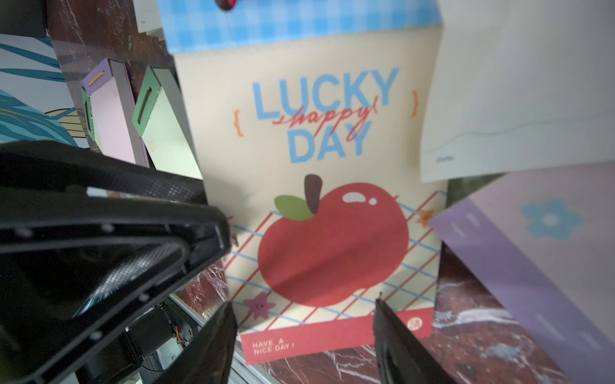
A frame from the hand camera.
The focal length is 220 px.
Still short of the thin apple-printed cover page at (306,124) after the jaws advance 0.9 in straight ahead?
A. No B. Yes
A. No
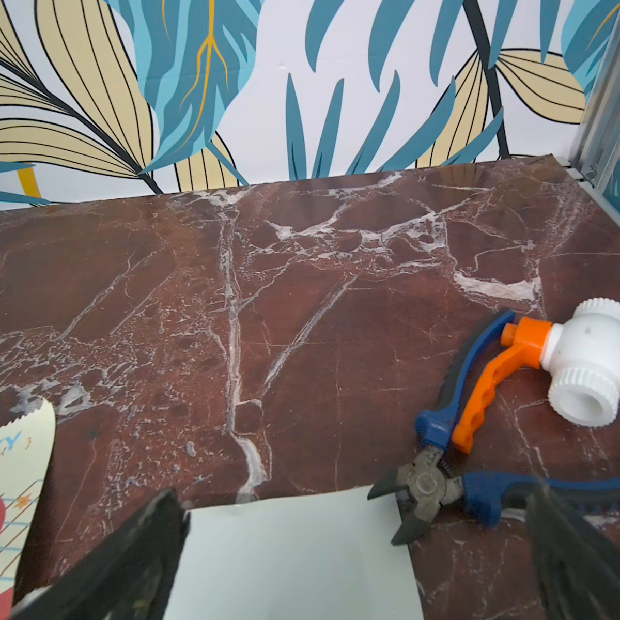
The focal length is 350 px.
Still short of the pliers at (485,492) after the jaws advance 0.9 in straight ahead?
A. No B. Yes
B. Yes
